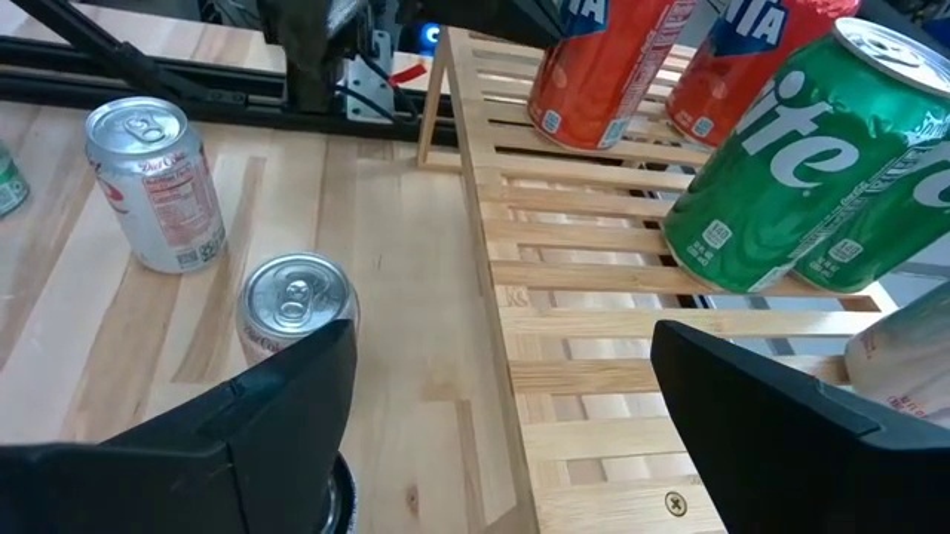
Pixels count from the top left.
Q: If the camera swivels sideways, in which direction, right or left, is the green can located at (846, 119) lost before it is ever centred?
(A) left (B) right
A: (A)
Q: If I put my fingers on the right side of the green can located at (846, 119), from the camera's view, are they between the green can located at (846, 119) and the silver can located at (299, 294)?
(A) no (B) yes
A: (A)
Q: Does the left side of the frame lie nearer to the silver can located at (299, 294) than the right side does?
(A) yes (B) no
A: (A)
